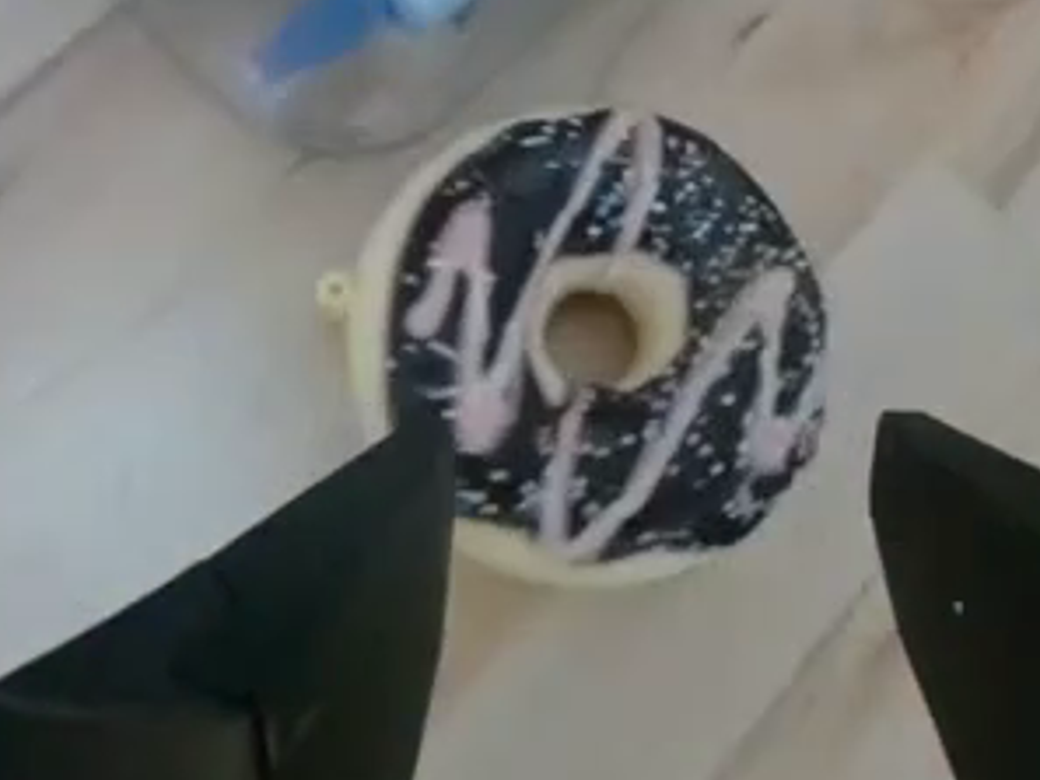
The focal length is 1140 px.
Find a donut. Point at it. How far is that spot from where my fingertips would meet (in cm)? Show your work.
Where the fingertips would meet: pixel (680, 462), depth ≈ 11.0 cm
Donut: pixel (625, 473), depth ≈ 18.0 cm
Ahead = object depth − fingertip depth = 18.0 − 11.0 = 7.0 cm
Right of the fingertips ≈ -0.2 cm
Down from the fingertips ≈ 1.4 cm
Straight-line distance = √(ahead² + right² + down²) = √(7.0² + (-0.2)² + 1.4²) = 7.1 cm
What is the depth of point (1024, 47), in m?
0.255
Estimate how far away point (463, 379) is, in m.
0.177
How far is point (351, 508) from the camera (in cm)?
8.2
